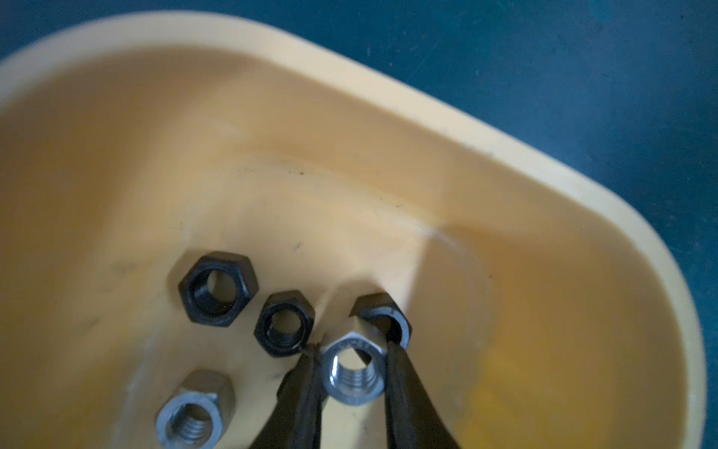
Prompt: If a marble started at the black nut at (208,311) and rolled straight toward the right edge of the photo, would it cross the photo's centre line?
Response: Yes

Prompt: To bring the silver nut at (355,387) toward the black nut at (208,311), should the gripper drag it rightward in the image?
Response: No

